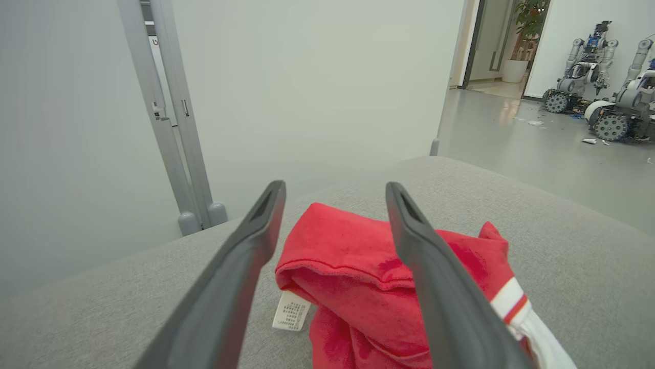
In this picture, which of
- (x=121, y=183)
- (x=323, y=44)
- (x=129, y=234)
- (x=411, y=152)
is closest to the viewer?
(x=121, y=183)

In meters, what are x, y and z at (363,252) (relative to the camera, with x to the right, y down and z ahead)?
(0.024, 0.050, 0.164)

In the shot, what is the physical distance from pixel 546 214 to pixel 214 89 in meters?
0.672

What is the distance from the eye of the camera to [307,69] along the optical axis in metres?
0.637

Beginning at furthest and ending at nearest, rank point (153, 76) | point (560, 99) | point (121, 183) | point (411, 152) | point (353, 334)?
point (560, 99) → point (411, 152) → point (121, 183) → point (153, 76) → point (353, 334)

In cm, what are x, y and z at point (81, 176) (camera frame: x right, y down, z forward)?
(-46.8, 0.0, 46.0)

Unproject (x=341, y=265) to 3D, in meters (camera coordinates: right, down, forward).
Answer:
(0.009, 0.055, 0.156)

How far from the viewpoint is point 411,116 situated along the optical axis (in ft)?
3.086

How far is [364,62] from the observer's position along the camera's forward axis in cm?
72.9

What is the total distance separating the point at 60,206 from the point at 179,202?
0.685 feet

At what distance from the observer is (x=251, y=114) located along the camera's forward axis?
1.975ft

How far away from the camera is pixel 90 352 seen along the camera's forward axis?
0.644 feet

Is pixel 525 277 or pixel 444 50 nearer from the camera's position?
pixel 525 277

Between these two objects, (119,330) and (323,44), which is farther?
(323,44)

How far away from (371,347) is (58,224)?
630 mm

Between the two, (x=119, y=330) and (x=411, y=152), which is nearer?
(x=119, y=330)

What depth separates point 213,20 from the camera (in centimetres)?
48.7

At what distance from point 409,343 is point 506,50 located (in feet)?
17.119

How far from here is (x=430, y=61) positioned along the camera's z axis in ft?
2.900

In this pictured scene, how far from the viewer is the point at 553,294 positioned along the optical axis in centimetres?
26.4

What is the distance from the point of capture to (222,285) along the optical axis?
0.063 metres

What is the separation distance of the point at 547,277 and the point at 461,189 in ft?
0.701

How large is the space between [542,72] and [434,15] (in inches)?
140.39
